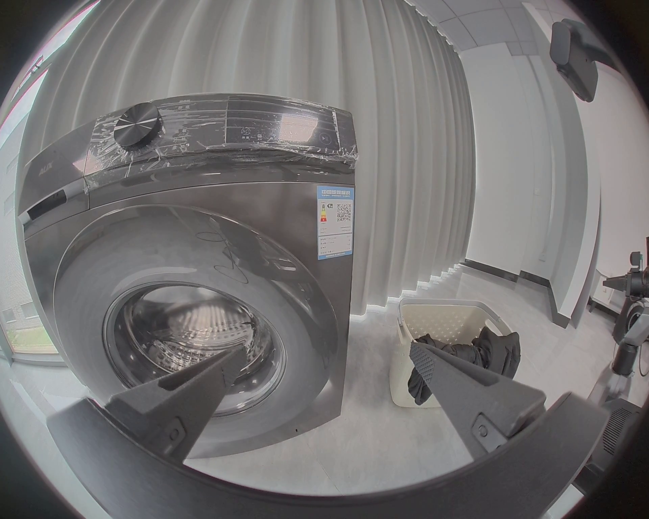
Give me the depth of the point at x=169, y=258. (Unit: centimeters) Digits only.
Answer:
15.0
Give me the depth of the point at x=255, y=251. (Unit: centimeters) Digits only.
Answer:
18.8
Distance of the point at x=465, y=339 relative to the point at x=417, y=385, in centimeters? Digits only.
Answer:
41.9
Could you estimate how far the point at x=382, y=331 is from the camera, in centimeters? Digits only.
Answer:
93.4
